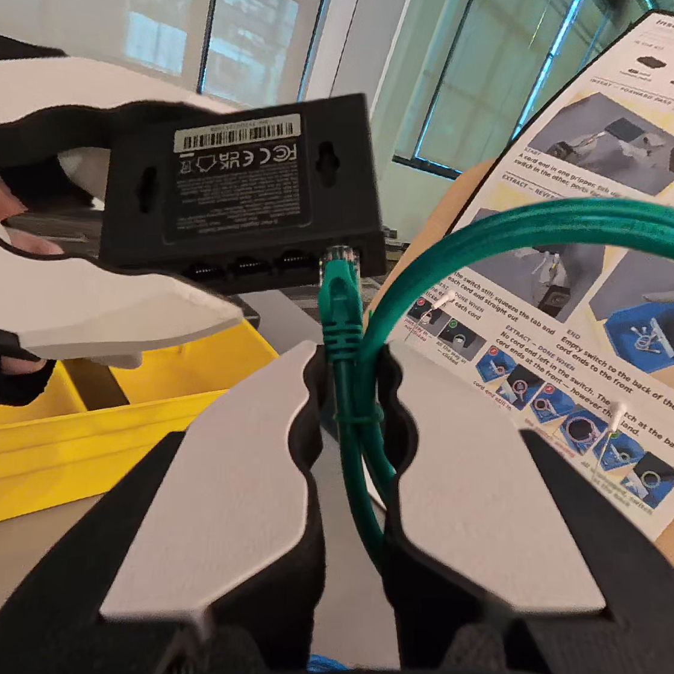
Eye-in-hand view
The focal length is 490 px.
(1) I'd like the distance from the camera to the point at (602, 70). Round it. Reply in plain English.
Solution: Measured from the camera, the point at (602, 70) is 18 in away.
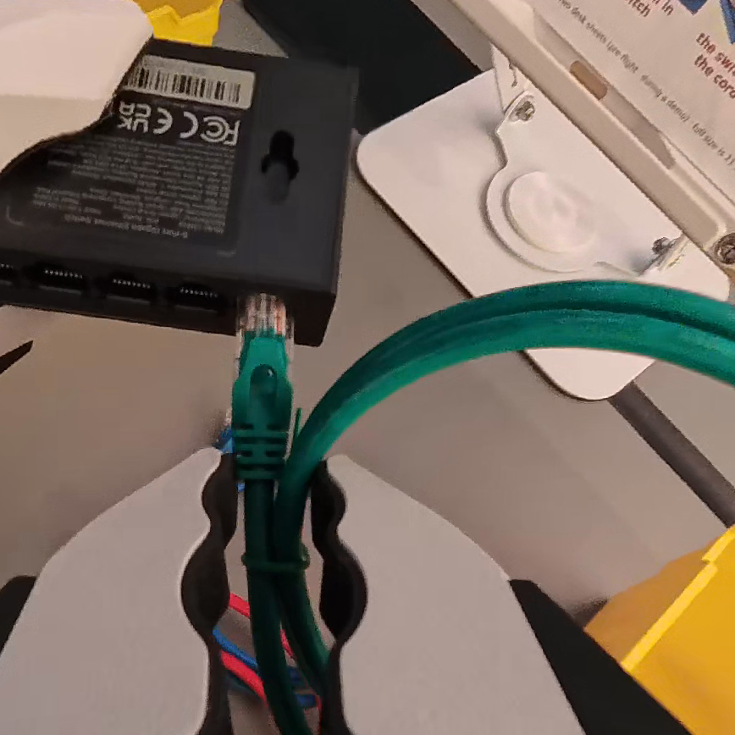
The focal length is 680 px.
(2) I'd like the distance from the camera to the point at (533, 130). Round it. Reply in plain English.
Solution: Measured from the camera, the point at (533, 130) is 20 in away.
